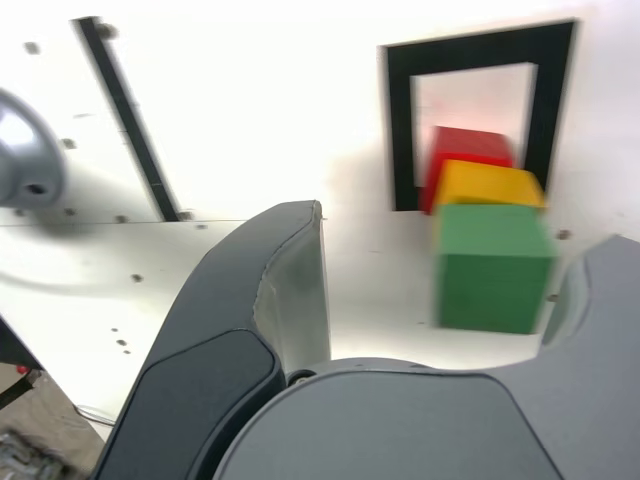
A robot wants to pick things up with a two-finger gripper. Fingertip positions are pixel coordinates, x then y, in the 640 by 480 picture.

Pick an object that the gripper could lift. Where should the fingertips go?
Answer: [[389, 217], [571, 264]]

